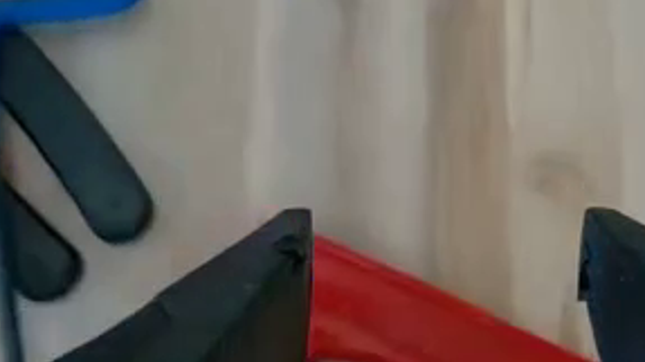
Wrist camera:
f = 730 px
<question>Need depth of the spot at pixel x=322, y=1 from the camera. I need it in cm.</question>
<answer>about 24.5 cm</answer>
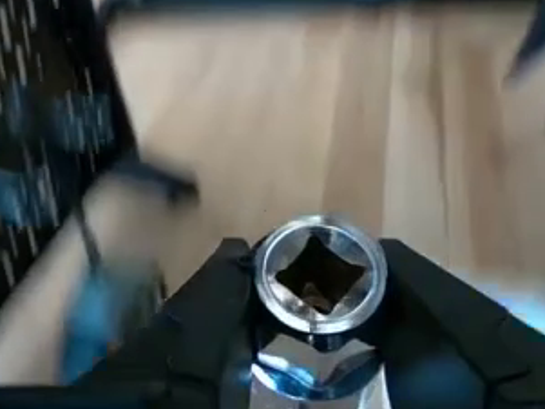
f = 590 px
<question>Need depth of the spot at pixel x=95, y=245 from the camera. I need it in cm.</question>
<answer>about 41.5 cm</answer>
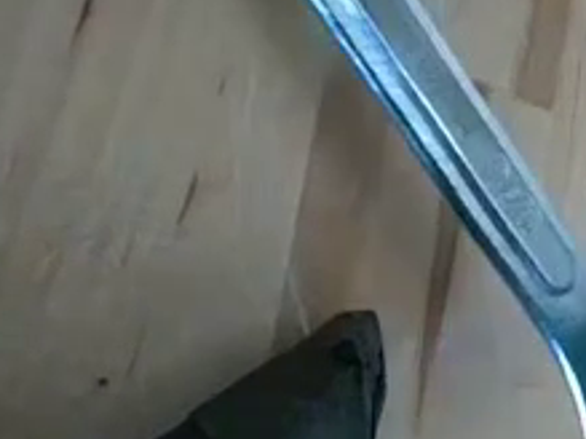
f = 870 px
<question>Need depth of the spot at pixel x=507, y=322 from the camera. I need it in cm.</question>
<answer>about 12.6 cm</answer>
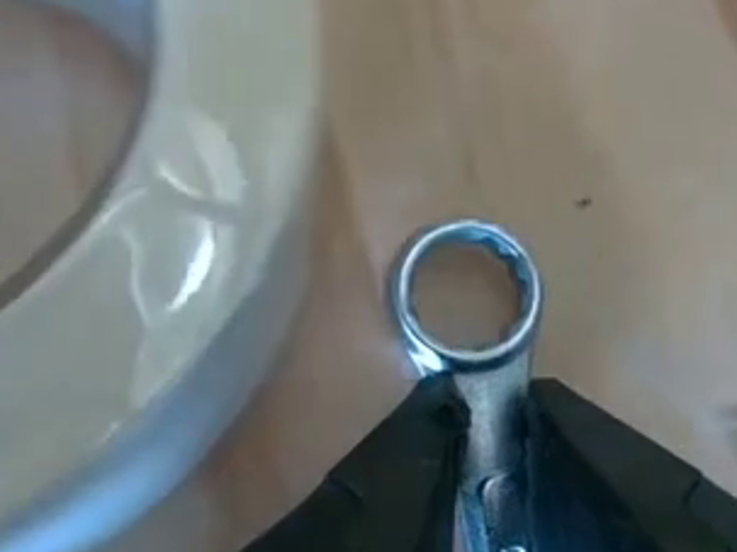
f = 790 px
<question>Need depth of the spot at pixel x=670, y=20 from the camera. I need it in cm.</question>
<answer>about 13.4 cm</answer>
